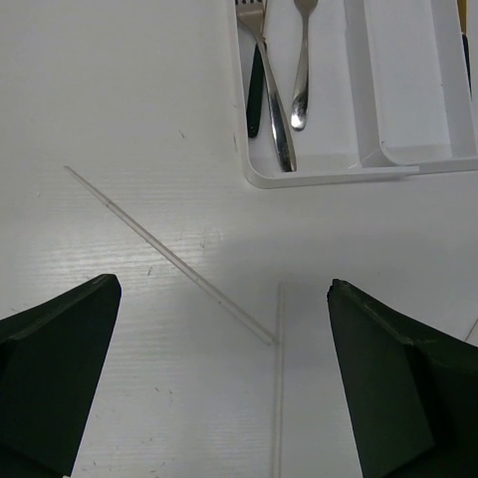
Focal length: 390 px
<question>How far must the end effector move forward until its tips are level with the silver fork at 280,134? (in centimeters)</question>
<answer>20.4 centimeters</answer>
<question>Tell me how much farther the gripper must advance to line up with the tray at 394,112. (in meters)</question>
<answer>0.226 meters</answer>
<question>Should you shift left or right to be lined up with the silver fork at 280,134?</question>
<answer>right</answer>
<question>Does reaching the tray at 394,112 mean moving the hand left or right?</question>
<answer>right</answer>
